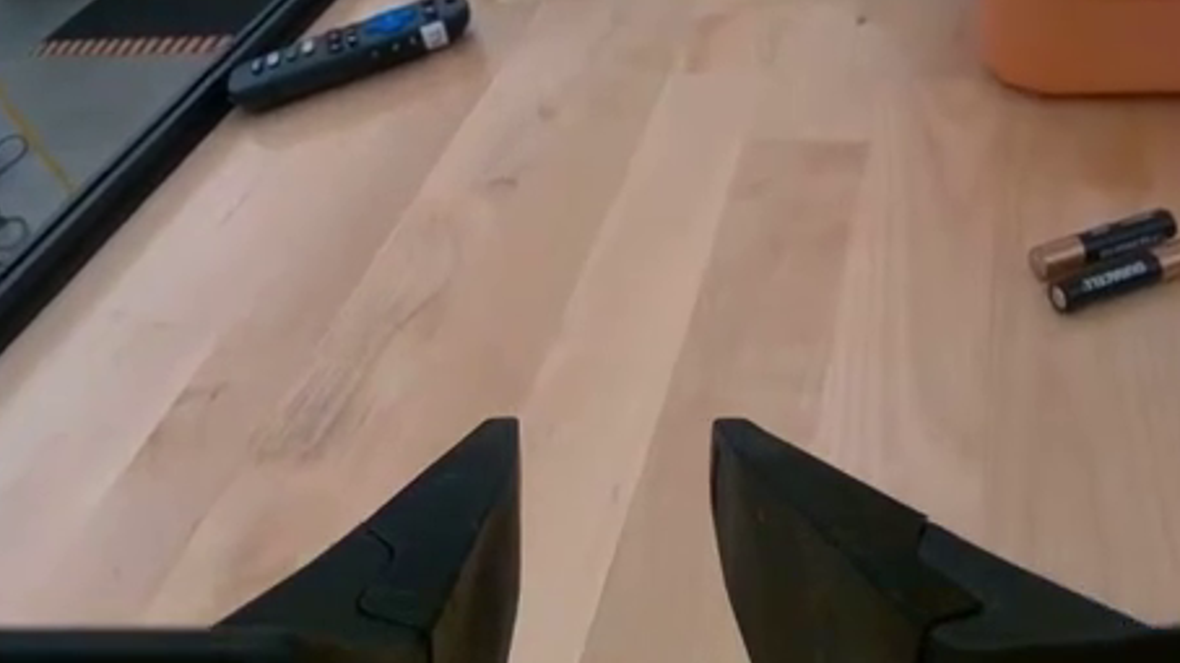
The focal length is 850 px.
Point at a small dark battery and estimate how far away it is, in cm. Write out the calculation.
Location: (1059, 256)
Edges: (1030, 267), (1173, 219)
Apparent size = √((1173 − 1030)² + (267 − 219)²) = 151 px
Actual size ≈ 4.6 cm
Distance from the camera = focal length × actual size / apparent size = 850 × 4.6 / 151 = 25.9 cm
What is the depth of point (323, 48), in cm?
46.8
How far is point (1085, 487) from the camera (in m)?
0.218
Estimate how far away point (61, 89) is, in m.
2.964
